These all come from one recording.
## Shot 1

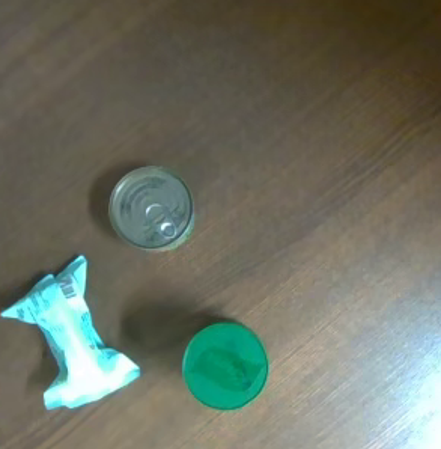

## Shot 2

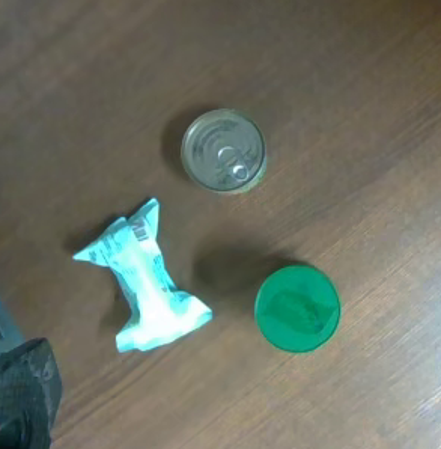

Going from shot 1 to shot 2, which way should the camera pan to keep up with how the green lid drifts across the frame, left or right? right
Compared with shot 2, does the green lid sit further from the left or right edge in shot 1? right
